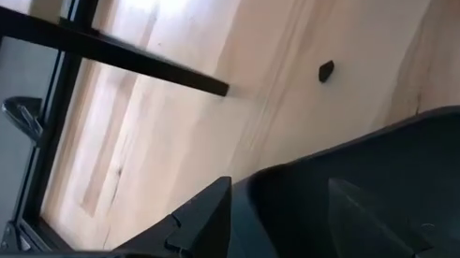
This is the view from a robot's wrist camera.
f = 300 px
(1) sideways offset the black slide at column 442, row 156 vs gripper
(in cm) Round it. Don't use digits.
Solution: nine centimetres right
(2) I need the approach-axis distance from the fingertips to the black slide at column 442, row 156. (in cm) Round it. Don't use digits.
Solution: six centimetres
